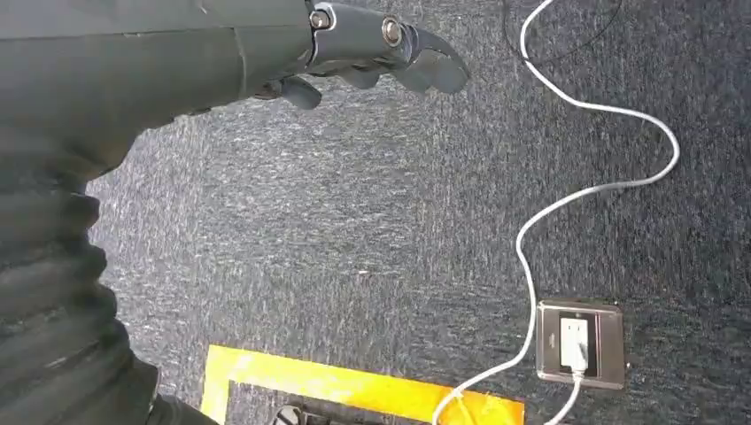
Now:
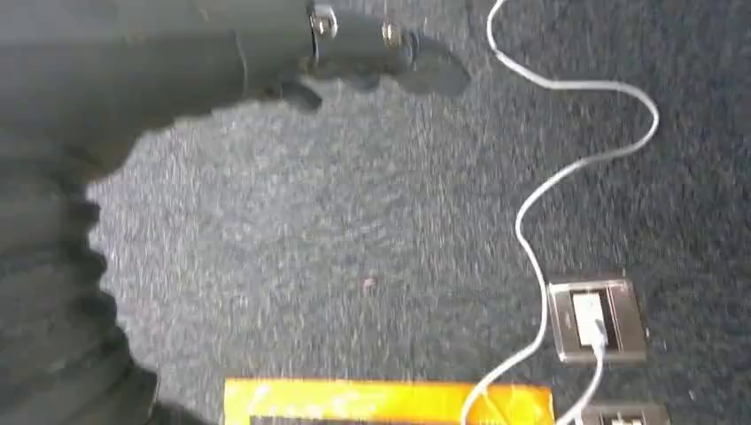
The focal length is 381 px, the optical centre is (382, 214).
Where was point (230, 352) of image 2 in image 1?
[218, 318]
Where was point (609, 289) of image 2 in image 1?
[598, 317]
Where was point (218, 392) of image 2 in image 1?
[201, 354]
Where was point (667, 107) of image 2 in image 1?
[689, 144]
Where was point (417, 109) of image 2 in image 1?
[437, 106]
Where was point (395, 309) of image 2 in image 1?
[385, 302]
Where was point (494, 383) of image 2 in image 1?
[470, 389]
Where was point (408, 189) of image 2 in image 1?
[416, 185]
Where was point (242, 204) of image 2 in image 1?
[248, 174]
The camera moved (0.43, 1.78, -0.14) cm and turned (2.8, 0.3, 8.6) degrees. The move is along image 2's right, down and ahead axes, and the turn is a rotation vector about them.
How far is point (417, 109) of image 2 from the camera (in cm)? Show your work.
Same point in image 1: (437, 106)
Lens distortion: small
Without the rotation = (437, 106) rotated by (-2.8, -0.3, -8.6) degrees = (419, 119)
Parallax in y = 119 - 109 = 10 px
Pixels from centre = 119 - 214 = -95 px
Depth = (focal length · move down - pixels from centre · move ahead) / parallax = (381 · 1.78 - (-95) · (-0.14)) / 10 = (678.18 - 13.3) / 10 = 664.88 / 10 = 66.5 cm
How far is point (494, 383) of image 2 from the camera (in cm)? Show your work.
Same point in image 1: (470, 389)
Lens distortion: small
Without the rotation = (470, 389) rotated by (-2.8, -0.3, -8.6) degrees = (497, 396)
Parallax in y = 396 - 383 = 13 px
Pixels from centre = 396 - 214 = 182 px
Depth = (focal length · move down - pixels from centre · move ahead) / parallax = (381 · 1.78 - 182 · (-0.14)) / 13 = (678.18 - (-25.48)) / 13 = 703.66 / 13 = 54.1 cm
